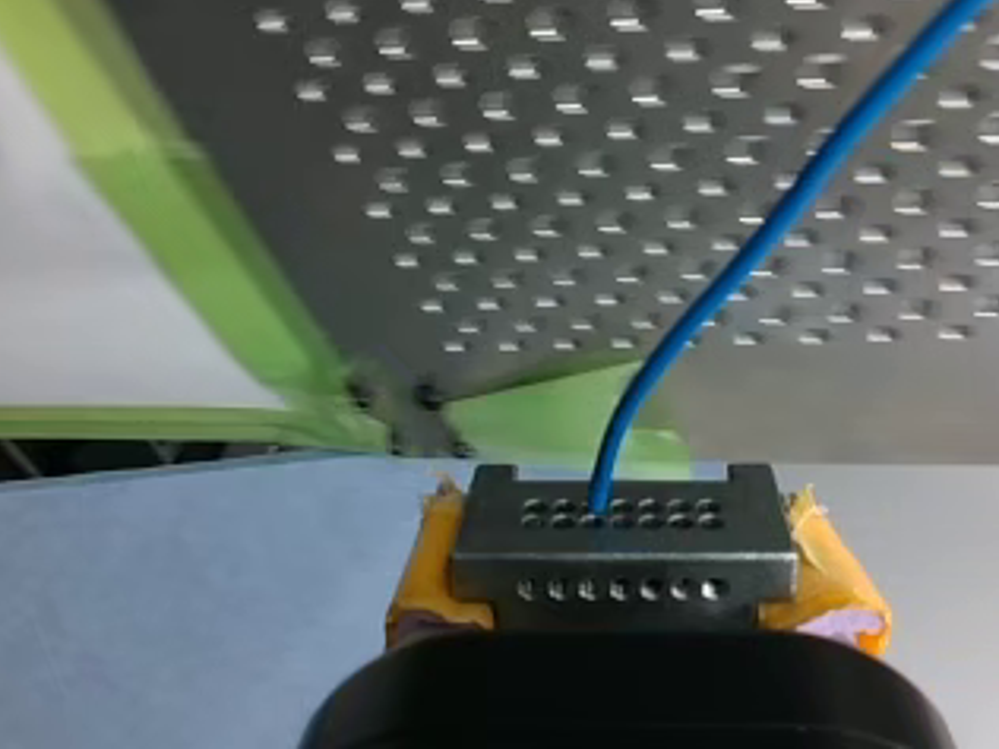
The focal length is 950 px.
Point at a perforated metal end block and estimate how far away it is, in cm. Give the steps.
Position in the image: (671, 564)
Edges: (456, 546), (791, 546)
Size in pixels = 791 - 456 = 335 px
Physical size: about 3.9 cm
Depth = focal length * physical size / size in pixels = 950 * 3.9 / 335 = 11.1 cm
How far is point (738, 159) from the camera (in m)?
0.248
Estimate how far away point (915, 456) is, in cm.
33.4
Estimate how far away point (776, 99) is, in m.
0.231
